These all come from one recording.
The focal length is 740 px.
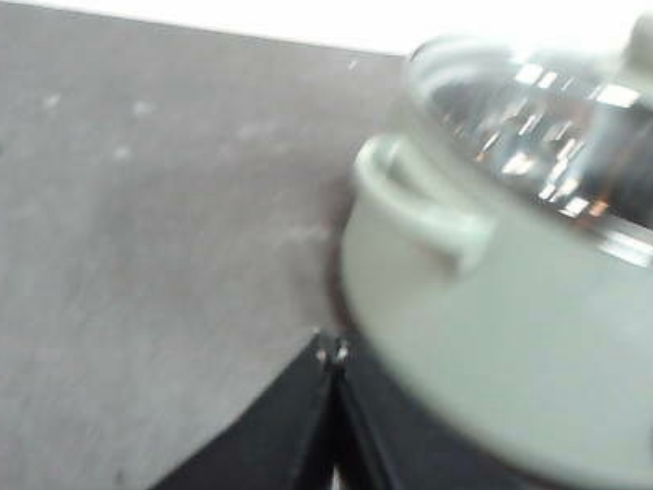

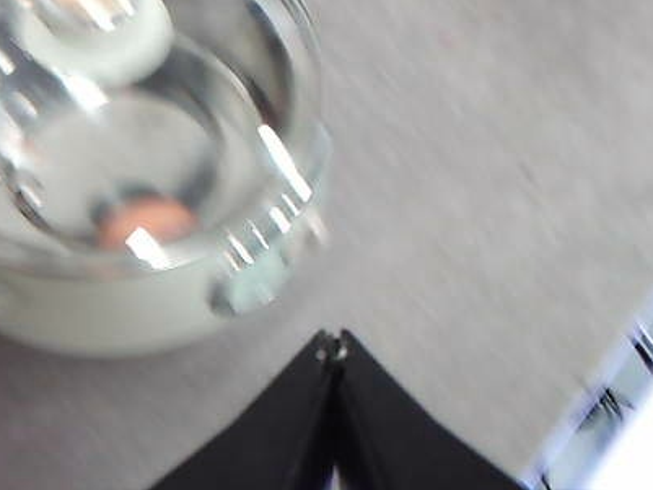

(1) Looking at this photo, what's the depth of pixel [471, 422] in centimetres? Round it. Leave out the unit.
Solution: 48
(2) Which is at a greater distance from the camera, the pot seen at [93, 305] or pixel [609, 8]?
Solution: pixel [609, 8]
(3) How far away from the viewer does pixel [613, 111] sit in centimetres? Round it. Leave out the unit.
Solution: 61
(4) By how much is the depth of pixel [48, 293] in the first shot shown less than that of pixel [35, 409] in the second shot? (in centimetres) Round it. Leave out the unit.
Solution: 6
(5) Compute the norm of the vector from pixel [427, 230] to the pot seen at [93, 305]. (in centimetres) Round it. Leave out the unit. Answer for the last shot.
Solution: 26
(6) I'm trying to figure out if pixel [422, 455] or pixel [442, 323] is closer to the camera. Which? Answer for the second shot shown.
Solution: pixel [422, 455]
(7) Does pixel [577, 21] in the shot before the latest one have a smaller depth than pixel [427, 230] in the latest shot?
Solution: no
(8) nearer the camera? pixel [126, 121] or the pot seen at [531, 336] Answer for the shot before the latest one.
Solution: pot seen at [531, 336]
